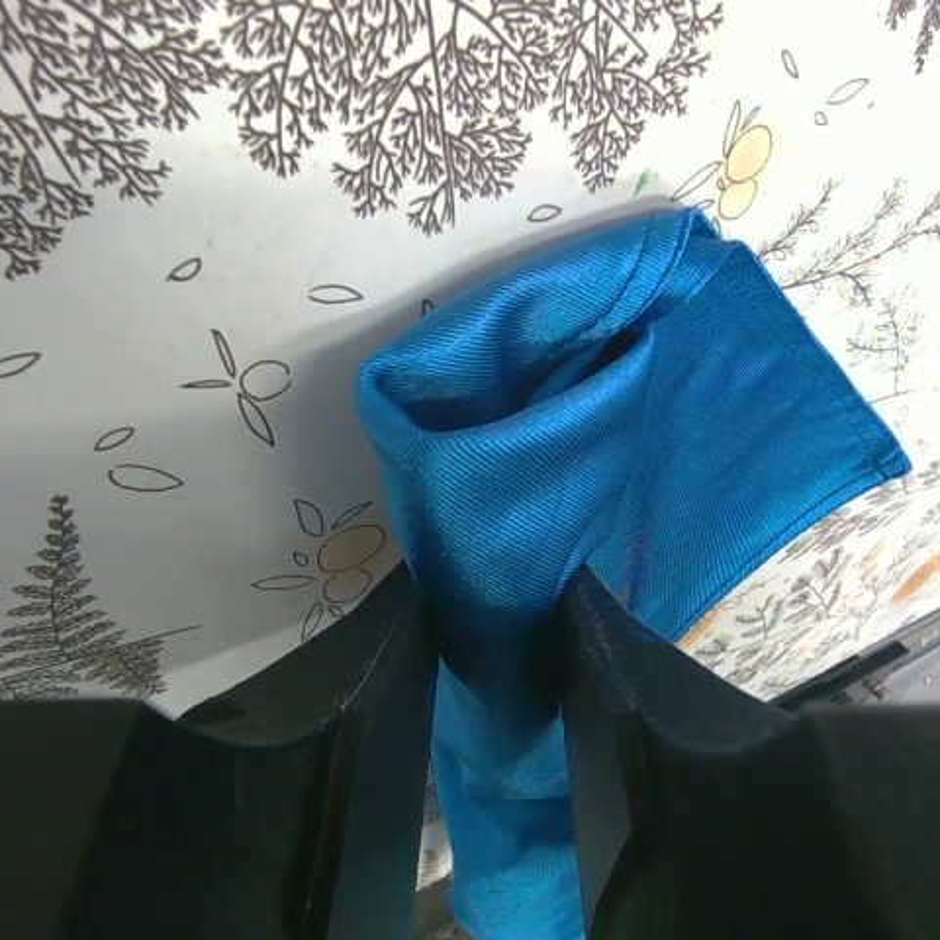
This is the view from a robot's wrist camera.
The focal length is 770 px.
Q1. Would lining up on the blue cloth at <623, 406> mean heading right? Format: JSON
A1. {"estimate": true}

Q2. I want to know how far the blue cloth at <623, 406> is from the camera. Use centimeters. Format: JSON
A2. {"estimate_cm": 12.1}

